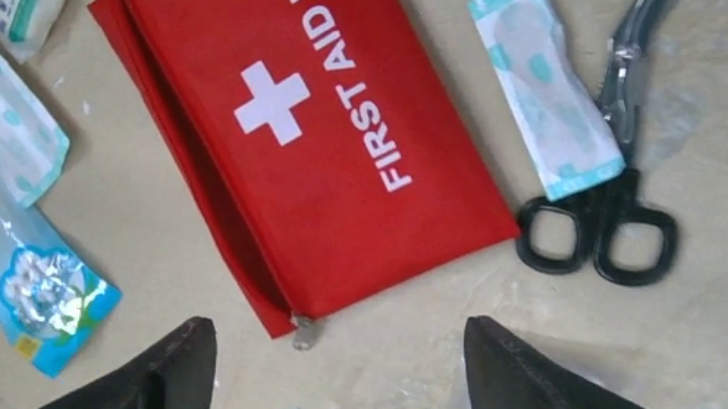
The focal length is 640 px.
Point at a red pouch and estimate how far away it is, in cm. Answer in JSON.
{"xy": [254, 21], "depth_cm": 26.9}
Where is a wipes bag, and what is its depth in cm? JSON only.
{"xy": [47, 296], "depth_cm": 36.5}
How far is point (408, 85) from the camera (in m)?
0.259
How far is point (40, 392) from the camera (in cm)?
41.0
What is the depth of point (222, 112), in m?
0.287
